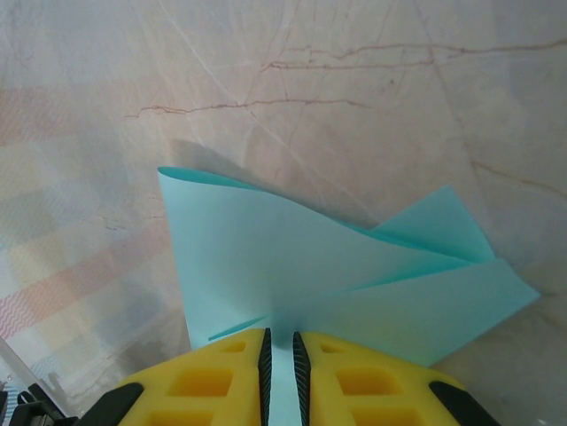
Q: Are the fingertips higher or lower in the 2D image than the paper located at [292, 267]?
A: lower
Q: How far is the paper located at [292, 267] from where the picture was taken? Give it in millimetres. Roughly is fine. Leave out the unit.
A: 83
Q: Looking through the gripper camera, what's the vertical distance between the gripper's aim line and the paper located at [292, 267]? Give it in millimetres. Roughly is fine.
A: 25 up
